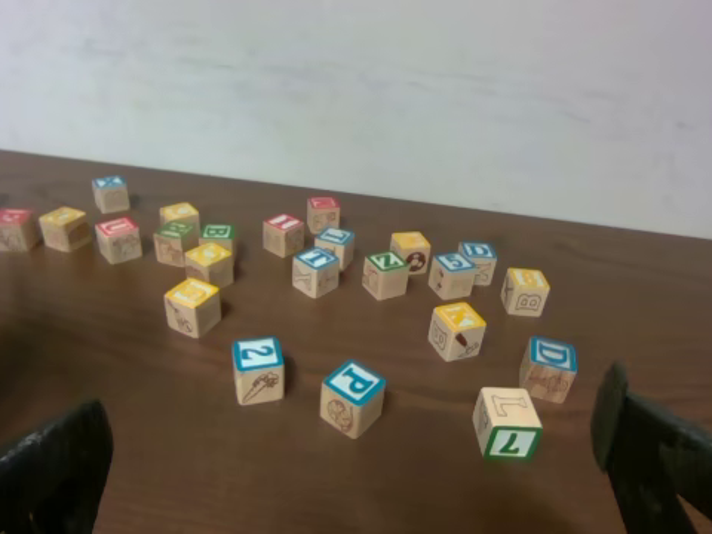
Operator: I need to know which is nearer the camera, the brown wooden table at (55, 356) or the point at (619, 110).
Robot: The brown wooden table at (55, 356).
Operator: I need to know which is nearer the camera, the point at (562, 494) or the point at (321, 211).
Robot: The point at (562, 494).
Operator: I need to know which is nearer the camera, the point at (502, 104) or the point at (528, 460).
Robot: The point at (528, 460).
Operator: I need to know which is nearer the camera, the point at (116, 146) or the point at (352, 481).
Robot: The point at (352, 481).
